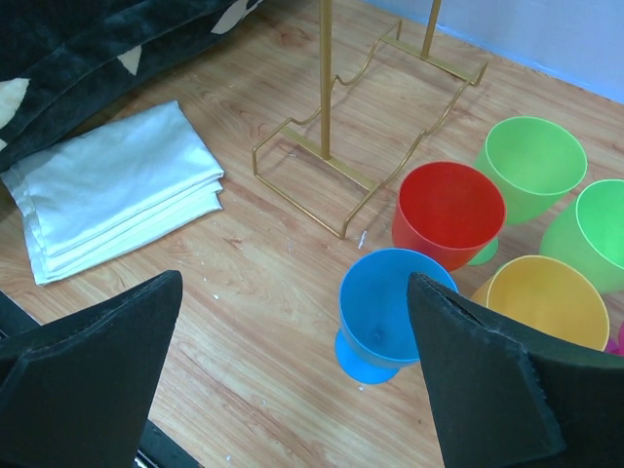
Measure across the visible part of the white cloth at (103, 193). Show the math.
Real size: about 24.3 cm
Edge pixels: (24, 226), (207, 150)
Apparent size = sqrt((207 - 24)^2 + (226 - 150)^2) = 198 px
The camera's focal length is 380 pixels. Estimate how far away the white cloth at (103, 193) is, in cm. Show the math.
Distance = focal length * real size / apparent size = 380 * 24.3 / 198 = 46.6 cm
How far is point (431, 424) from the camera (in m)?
0.376
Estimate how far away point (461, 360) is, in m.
0.098
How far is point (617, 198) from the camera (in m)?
0.313
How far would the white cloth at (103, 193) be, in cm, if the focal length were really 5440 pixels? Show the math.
Distance = focal length * real size / apparent size = 5440 * 24.3 / 198 = 667.6 cm
